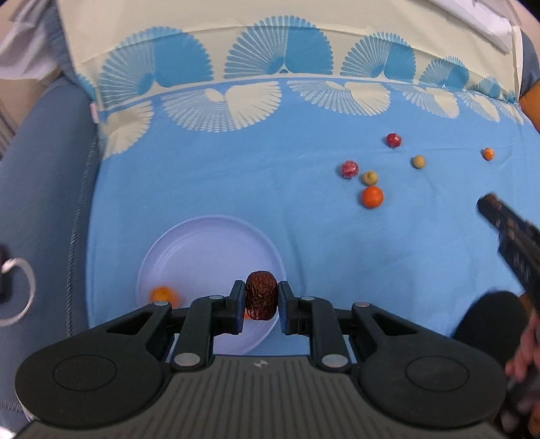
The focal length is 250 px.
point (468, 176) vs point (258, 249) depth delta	0.08 metres
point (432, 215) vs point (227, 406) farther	point (432, 215)
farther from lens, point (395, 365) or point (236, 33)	point (236, 33)
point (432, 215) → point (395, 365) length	0.44 metres
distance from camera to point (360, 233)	0.37 metres
